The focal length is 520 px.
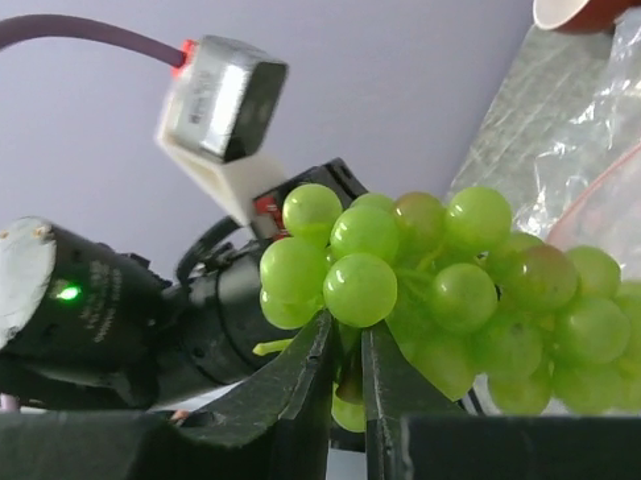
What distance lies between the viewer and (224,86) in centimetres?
19.4

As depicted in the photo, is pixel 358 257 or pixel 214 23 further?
pixel 214 23

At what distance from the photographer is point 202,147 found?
20.0 centimetres

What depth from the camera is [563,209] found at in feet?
1.540

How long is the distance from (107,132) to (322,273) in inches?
23.58

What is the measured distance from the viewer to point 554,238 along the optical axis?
47.1cm

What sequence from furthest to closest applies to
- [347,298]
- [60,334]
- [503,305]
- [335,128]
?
[335,128]
[60,334]
[503,305]
[347,298]

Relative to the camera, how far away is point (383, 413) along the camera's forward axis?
7.5cm

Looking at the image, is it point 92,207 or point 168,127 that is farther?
point 92,207

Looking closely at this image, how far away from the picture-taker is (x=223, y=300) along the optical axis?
0.750 feet

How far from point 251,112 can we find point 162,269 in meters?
0.588

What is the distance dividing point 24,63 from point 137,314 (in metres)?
0.536

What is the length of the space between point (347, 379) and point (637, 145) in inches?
15.15

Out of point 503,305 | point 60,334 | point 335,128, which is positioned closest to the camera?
point 503,305

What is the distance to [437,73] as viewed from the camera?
26.63 inches

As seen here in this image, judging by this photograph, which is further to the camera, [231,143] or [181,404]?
[181,404]

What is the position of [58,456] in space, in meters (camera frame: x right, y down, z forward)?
(-0.016, 0.014, 0.033)

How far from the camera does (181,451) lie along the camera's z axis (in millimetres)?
39

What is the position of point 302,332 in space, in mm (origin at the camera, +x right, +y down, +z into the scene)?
(-4, 22, 123)

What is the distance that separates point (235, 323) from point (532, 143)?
443 mm

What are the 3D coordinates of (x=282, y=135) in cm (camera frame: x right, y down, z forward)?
(-4.9, -14.0, 70.6)

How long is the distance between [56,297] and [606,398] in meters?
0.179

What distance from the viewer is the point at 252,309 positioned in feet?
0.728
